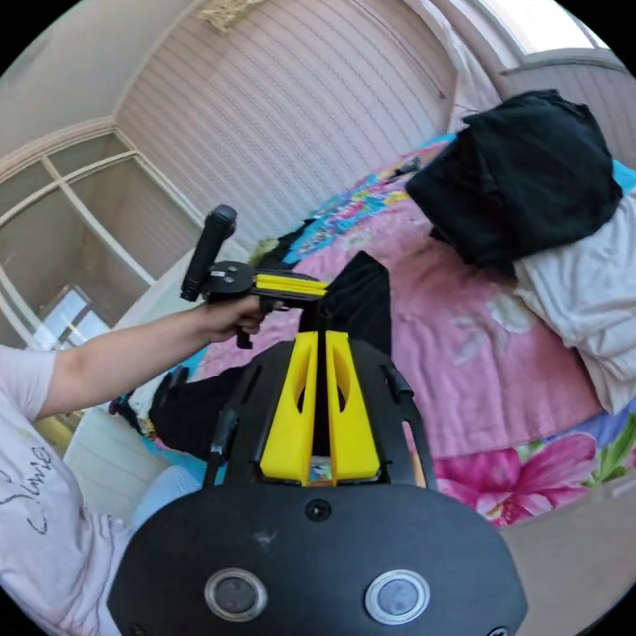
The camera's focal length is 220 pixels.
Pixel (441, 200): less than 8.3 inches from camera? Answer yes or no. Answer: no
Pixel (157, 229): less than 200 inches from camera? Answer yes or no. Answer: yes
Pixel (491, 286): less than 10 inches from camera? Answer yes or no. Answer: no
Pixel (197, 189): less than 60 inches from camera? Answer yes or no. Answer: no
